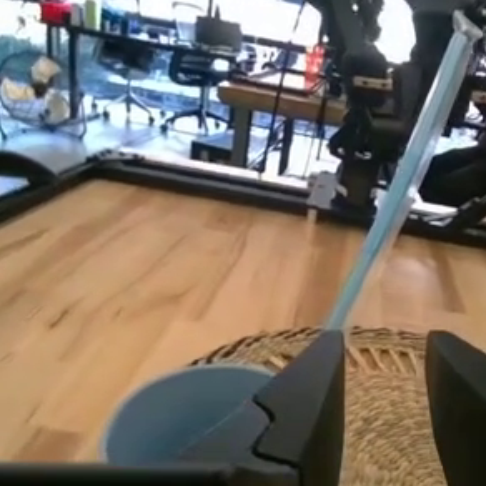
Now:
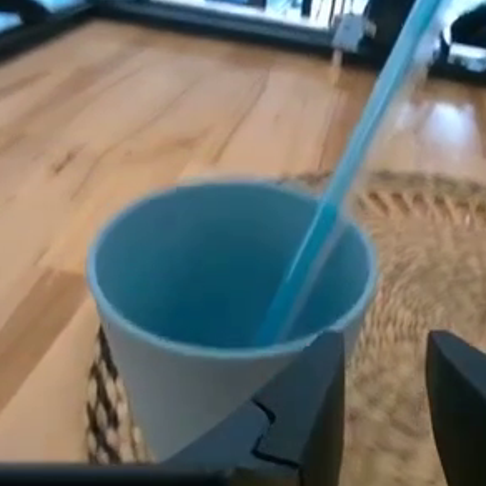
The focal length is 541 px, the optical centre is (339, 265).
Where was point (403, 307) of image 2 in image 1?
[370, 462]
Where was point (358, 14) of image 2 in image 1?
[331, 173]
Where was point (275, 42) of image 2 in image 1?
[255, 200]
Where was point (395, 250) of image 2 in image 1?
[363, 405]
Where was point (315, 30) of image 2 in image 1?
[292, 189]
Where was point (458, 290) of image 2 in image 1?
[421, 444]
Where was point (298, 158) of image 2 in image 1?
[276, 314]
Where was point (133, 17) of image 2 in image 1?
[128, 177]
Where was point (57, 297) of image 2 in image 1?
[46, 456]
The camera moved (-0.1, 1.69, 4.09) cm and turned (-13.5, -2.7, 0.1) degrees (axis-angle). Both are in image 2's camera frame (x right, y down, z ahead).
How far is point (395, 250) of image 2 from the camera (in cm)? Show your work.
Same point in image 1: (363, 405)
Lens distortion: small
Corrected for the turn = (363, 405) rotated by (13.5, 2.7, -0.1) degrees = (388, 275)
Disparity in y = 275 - 250 = 25 px
Pixels from centre = 275 - 265 = 10 px
Depth = (focal length * move down - pixels from centre * move ahead) / disparity = (541 * 1.69 - 10 * 4.09) / 25 = (914.29 - 40.9) / 25 = 873.39 / 25 = 34.9 cm
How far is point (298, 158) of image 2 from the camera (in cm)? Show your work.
Same point in image 1: (276, 314)
Lens distortion: small
Corrected for the turn = (276, 314) rotated by (13.5, 2.7, -0.1) degrees = (301, 186)
Disparity in y = 186 - 158 = 28 px
Pixels from centre = 186 - 265 = -79 px
Depth = (focal length * move down - pixels from centre * move ahead) / disparity = (541 * 1.69 - (-79) * 4.09) / 28 = (914.29 - (-323.11)) / 28 = 1237.4 / 28 = 44.2 cm
